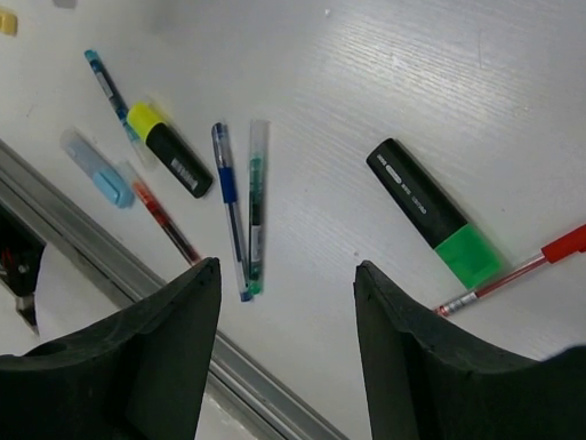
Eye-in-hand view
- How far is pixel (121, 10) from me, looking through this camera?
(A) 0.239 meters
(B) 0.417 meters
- B
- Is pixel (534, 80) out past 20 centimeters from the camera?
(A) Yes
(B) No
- A
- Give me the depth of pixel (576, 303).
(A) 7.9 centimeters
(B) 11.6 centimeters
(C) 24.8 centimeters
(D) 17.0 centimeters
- C
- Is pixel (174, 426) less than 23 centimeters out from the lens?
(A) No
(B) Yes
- B
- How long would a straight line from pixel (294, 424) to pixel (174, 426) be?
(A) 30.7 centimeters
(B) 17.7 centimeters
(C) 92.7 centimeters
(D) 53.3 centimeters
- A
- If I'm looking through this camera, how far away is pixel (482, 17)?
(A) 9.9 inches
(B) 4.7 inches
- A
